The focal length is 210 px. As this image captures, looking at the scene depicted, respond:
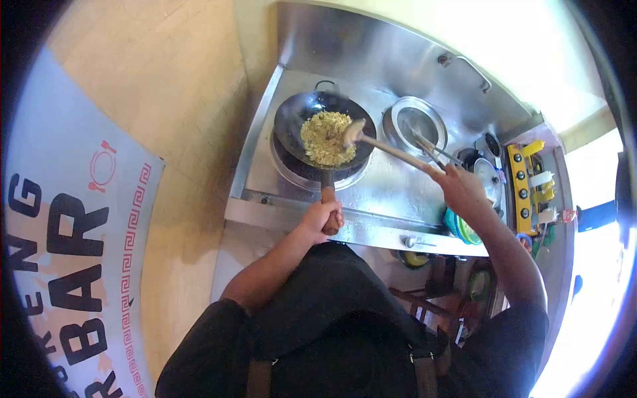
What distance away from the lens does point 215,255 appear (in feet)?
3.862

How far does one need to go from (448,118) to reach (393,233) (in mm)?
742

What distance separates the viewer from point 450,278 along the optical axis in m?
1.215

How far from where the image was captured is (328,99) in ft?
2.475

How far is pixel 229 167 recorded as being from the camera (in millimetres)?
1195

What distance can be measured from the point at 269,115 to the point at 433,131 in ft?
2.458

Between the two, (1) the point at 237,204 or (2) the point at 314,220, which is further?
(1) the point at 237,204

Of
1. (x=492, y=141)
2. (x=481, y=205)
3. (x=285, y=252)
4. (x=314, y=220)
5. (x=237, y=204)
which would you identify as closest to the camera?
(x=481, y=205)

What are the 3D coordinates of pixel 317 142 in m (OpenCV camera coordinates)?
(-0.007, -0.202, 0.731)

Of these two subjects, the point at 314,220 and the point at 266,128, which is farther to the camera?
the point at 266,128

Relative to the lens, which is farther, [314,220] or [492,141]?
[492,141]

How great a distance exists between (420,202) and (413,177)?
11.0 cm

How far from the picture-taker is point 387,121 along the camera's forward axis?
2.706 ft

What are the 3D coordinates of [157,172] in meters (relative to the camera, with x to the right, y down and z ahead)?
(-0.532, -0.085, 0.519)

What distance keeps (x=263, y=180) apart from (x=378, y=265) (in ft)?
3.686

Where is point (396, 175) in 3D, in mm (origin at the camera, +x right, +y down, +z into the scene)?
(315, -91, 788)

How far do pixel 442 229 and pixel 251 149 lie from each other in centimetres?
87.5

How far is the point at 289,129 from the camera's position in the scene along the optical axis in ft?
2.135

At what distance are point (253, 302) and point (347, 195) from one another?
52.8 centimetres

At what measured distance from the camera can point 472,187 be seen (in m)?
0.293

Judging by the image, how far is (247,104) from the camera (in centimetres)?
119.4

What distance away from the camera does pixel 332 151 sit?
0.685 metres

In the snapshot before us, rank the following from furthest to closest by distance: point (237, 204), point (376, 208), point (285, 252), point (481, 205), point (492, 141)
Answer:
point (492, 141), point (376, 208), point (237, 204), point (285, 252), point (481, 205)
